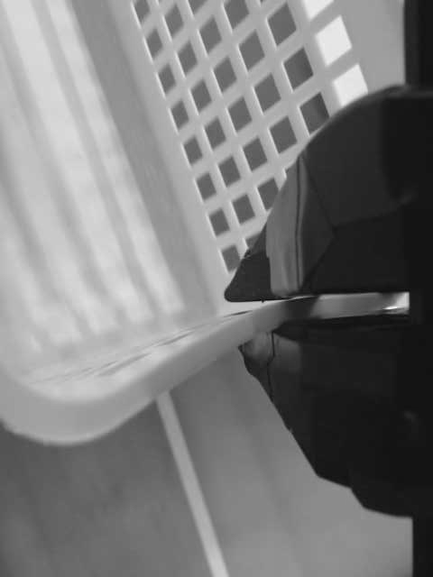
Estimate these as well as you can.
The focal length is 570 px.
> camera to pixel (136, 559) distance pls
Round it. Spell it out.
Seventeen inches.
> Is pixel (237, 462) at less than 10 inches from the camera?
No.
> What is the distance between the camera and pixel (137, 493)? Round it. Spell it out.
Eighteen inches.
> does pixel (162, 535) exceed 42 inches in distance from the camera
No.
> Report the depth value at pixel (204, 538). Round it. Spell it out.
Nineteen inches.
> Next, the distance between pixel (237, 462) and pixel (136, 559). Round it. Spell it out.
Five inches.
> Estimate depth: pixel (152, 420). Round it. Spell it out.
Eighteen inches.
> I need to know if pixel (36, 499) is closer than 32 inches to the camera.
Yes.
